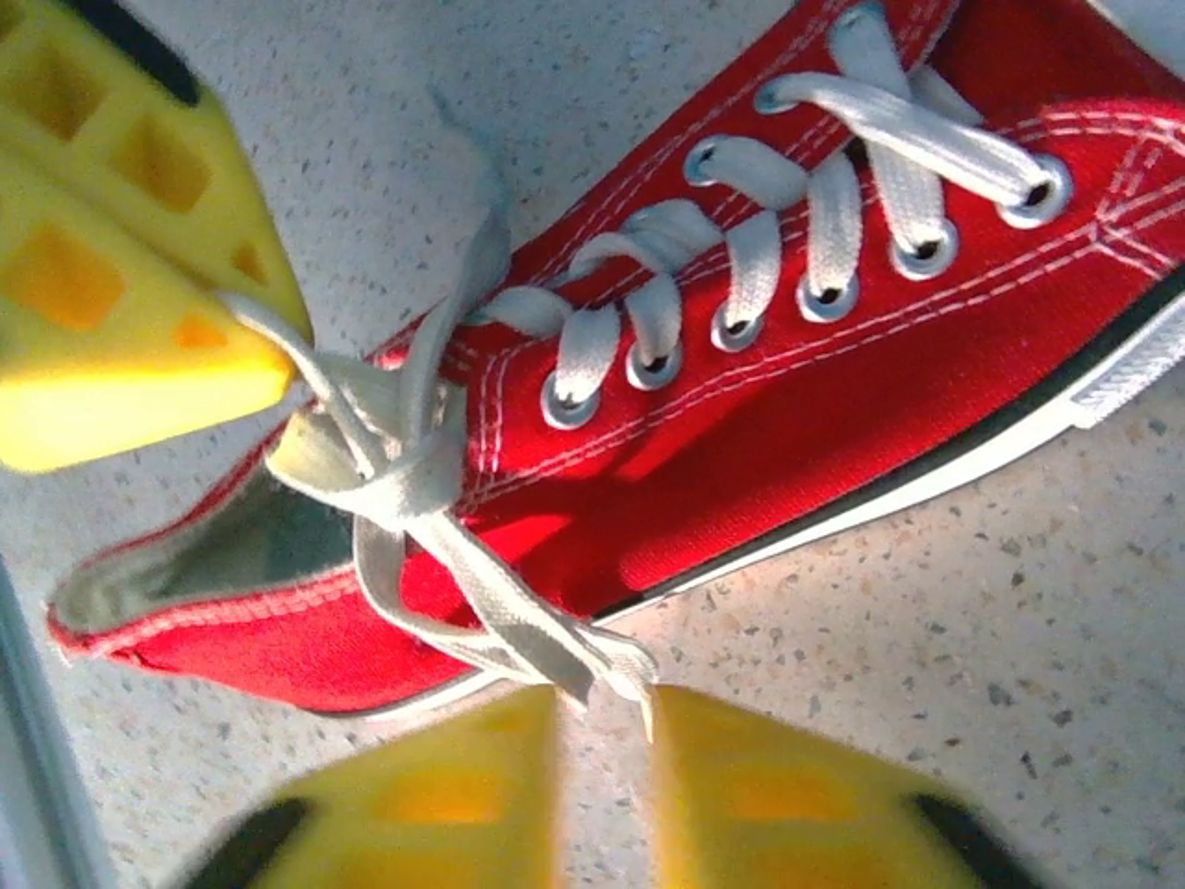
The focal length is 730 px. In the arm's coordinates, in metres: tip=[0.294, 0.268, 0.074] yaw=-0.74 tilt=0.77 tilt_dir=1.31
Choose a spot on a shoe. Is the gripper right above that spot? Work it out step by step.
Shoe: at (854, 334)
Going straight down, the gripper lands at: (731, 675)
Error right in the image ≈ 0.032 m
Error up in the image ≈ 0.058 m
Image right, in the arm's axes = (cos(yaw), sin(yaw)) = (cos(-0.74), sin(-0.74)) = (0.738, -0.674)
Image up, in the arm's axes = (-sin(yaw), cos(yaw)) = (0.674, 0.738)
Move = error right * image right + error up * image up = 0.032 * (0.738, -0.674) + 0.058 * (0.674, 0.738) = (0.063, 0.021) m
New position = tip + move = (0.294, 0.268) + (0.063, 0.021) = (0.357, 0.289) m
Distance to move = sqrt(0.063^2 + 0.021^2) = 0.066 m
Lined up (within 0.02 m)? 0.066 >= 0.02, so no
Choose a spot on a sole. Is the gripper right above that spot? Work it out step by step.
Sole: at (1134, 352)
Going straight down, the gripper lands at: (731, 675)
Error right in the image ≈ 0.070 m
Error up in the image ≈ 0.051 m
Image right, in the arm's axes = (cos(yaw), sin(yaw)) = (cos(-0.74), sin(-0.74)) = (0.738, -0.674)
Image up, in the arm's axes = (-sin(yaw), cos(yaw)) = (0.674, 0.738)
Move = error right * image right + error up * image up = 0.070 * (0.738, -0.674) + 0.051 * (0.674, 0.738) = (0.086, -0.010) m
New position = tip + move = (0.294, 0.268) + (0.086, -0.010) = (0.380, 0.258) m
Distance to move = sqrt(0.086^2 + (-0.010)^2) = 0.087 m
Lined up (within 0.02 m)? 0.087 >= 0.02, so no
